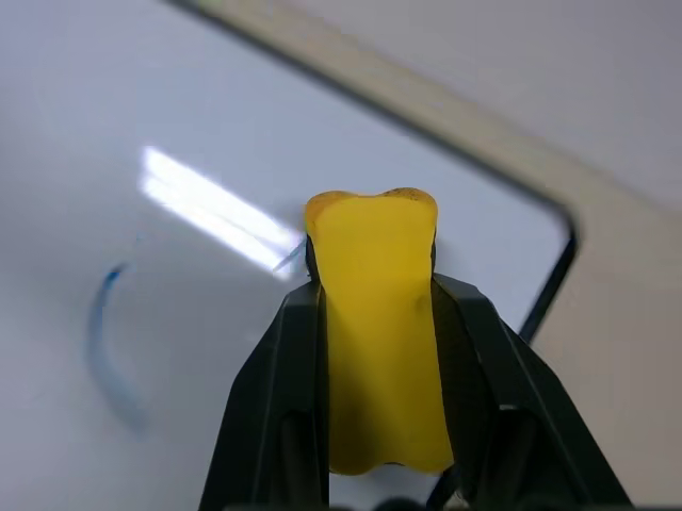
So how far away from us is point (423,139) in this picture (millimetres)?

approximately 149mm

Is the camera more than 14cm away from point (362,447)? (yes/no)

no

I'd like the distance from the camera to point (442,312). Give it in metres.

approximately 0.089m

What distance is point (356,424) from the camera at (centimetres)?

approximately 9.0cm

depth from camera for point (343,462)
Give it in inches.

approximately 3.5in

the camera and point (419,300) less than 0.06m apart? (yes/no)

no

